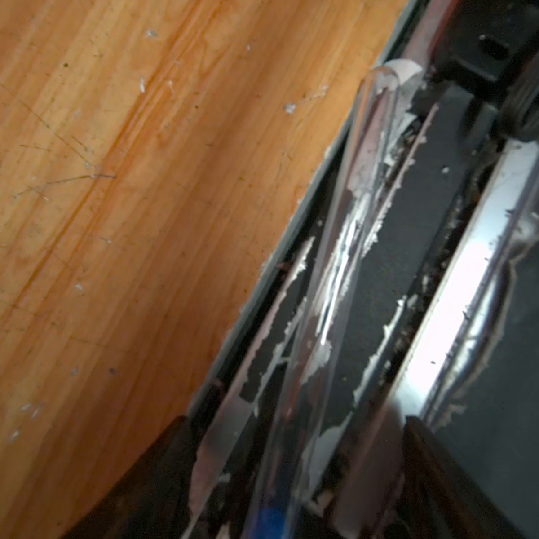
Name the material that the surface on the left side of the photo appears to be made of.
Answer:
Wood
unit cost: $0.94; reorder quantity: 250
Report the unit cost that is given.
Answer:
$0.94
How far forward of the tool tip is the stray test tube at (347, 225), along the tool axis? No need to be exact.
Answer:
4 cm
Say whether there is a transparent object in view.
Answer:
Yes, there is
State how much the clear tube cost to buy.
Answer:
Can't tell from the photo
